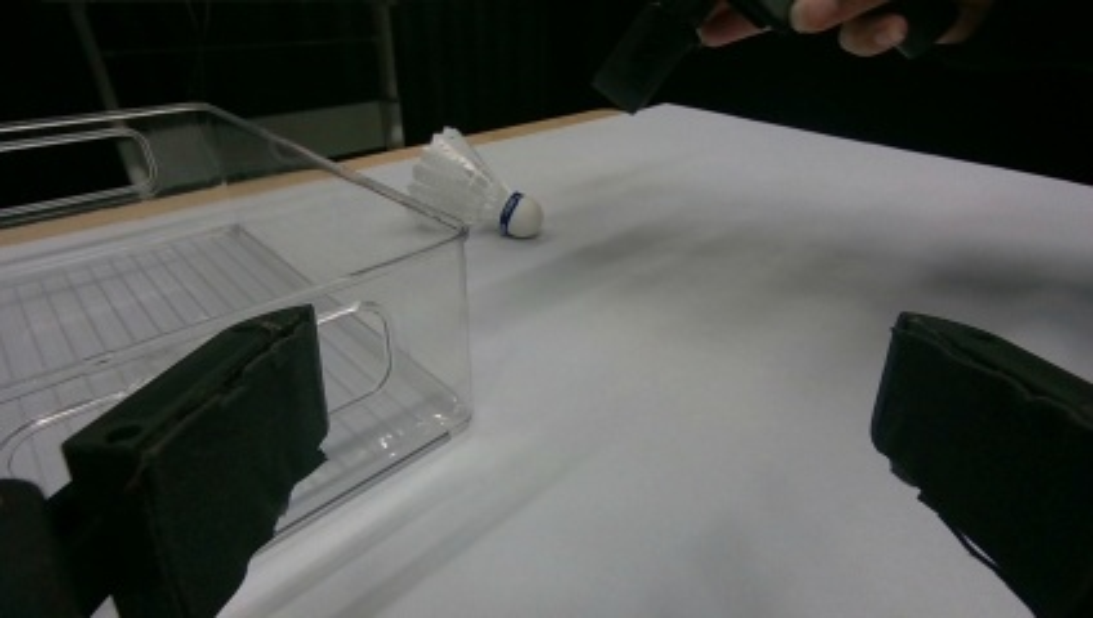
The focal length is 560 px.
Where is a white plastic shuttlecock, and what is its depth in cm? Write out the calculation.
Position in the image: (457, 186)
Edge pixels: (422, 157), (542, 217)
Size in pixels = sqrt((542 - 422)**2 + (217 - 157)**2) = 134 px
Physical size ~ 8.2 cm
Depth = focal length * physical size / size in pixels = 560 * 8.2 / 134 = 34.3 cm
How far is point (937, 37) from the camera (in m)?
0.247
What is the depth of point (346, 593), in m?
0.155
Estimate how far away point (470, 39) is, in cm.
145.4
